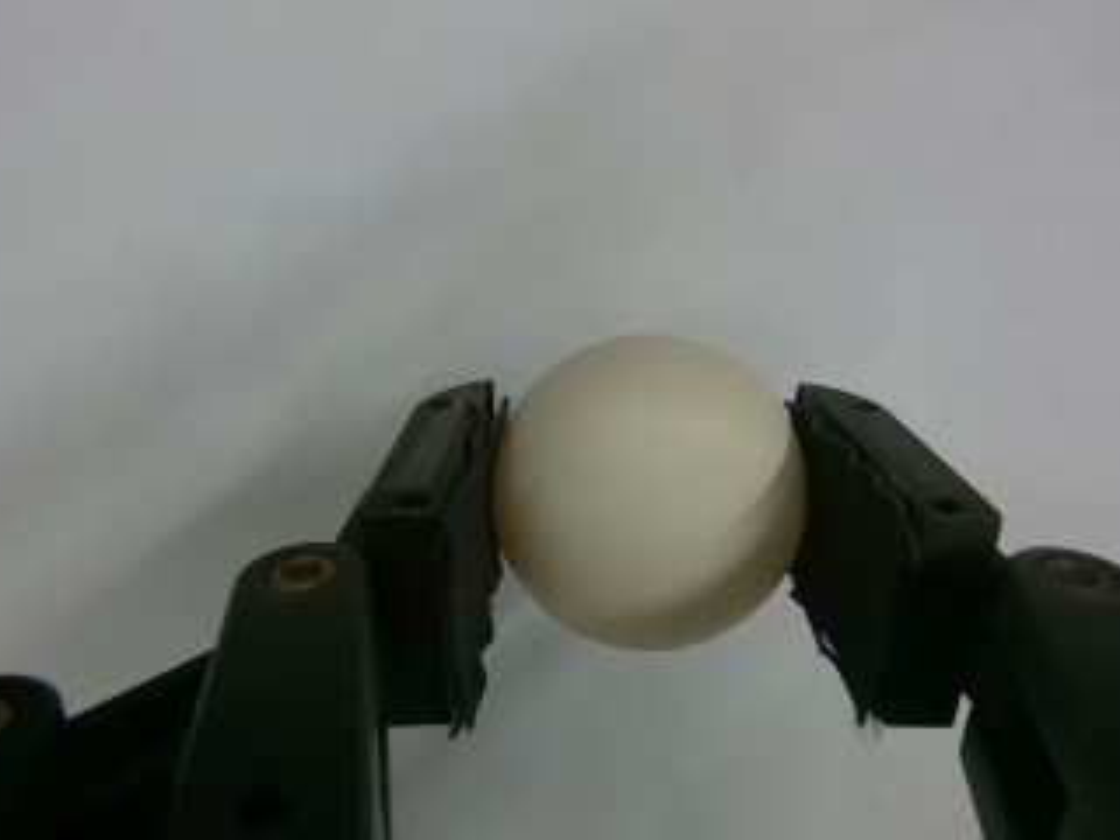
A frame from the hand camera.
**Question:** Give your best guess for how wide the cream ball is.
a: 37 mm
b: 65 mm
**Answer:** a

**Question:** Along the viewing direction, how far away is the cream ball?
a: 25 mm
b: 37 mm
c: 83 mm
d: 56 mm
**Answer:** c

